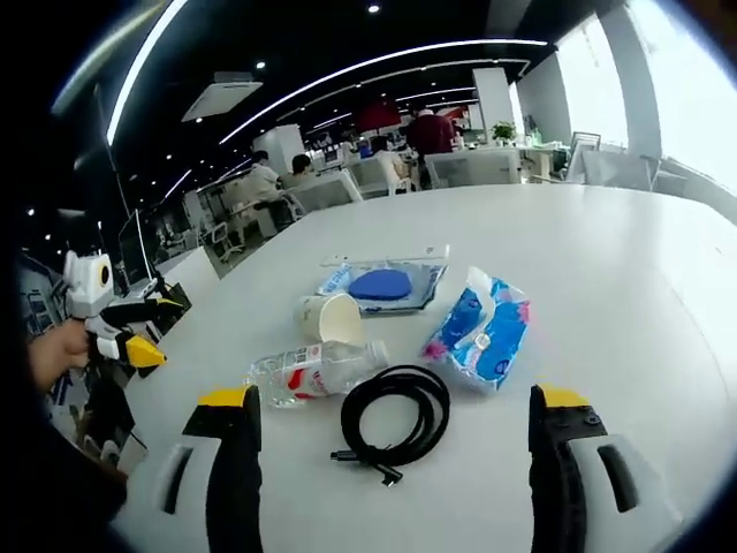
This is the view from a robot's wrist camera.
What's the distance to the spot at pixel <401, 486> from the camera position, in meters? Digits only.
0.17

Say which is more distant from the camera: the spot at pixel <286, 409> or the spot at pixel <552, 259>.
spot at pixel <552, 259>

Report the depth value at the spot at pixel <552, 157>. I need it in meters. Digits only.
2.13

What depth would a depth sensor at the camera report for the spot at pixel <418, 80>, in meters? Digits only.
4.07

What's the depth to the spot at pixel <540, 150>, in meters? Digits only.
2.28

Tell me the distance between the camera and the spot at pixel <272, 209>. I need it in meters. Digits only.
3.36

